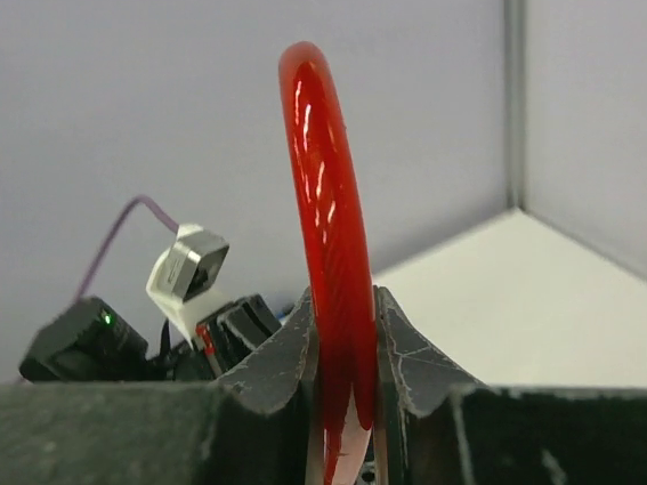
How far is the spot at pixel <643, 274> away from the spot at pixel <507, 34>? Measure in centimetres.
Answer:
43.6 centimeters
Out of the spot at pixel <105, 349> and the spot at pixel <105, 178>, which is closer in?
Answer:
The spot at pixel <105, 349>
Where along the depth axis is the spot at pixel <507, 34>, counting from the camera? Measure in centimetres.
Answer:
77.4 centimeters
Which one is deeper in the image, the spot at pixel <613, 164> or the spot at pixel <420, 233>?
Answer:
The spot at pixel <420, 233>
